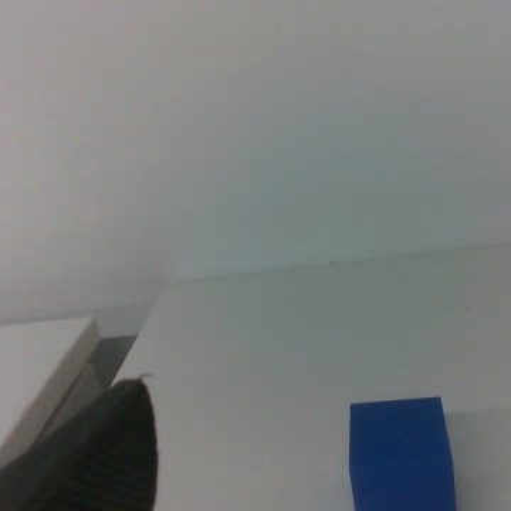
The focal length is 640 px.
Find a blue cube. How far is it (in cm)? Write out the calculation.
Position in the image: (400, 454)
Edge pixels: (349, 454), (450, 454)
Size in pixels = 450 - 349 = 101 px
Real size ~ 5.0 cm
Distance = focal length * real size / size in pixels = 640 * 5.0 / 101 = 31.7 cm
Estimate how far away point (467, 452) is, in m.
0.379
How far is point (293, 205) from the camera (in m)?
0.620
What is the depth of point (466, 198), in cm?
61.4
